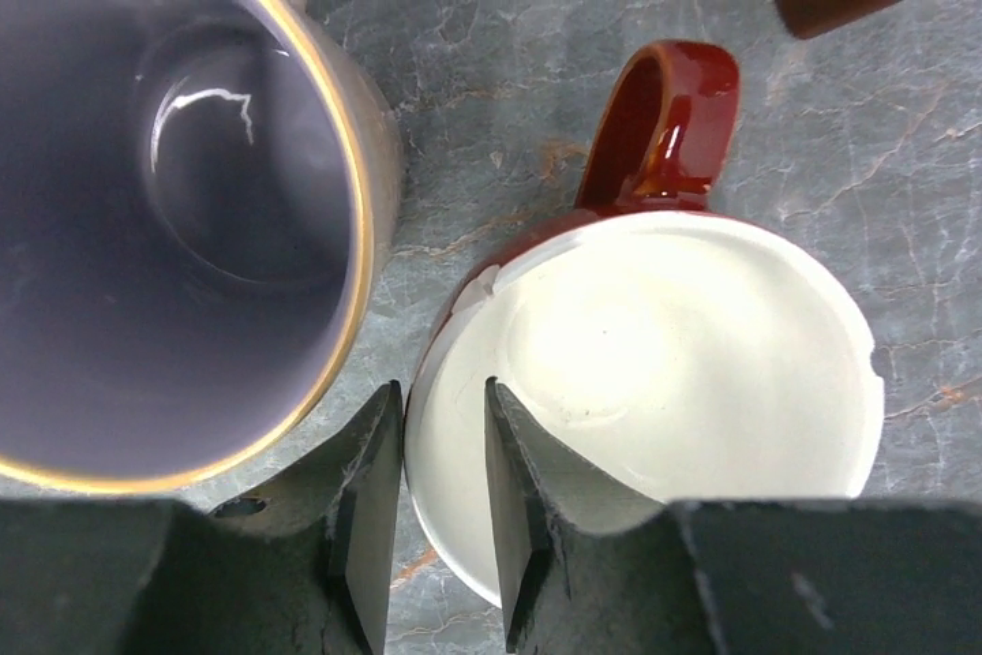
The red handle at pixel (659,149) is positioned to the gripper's right.
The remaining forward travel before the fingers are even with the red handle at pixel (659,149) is 2.6 centimetres.
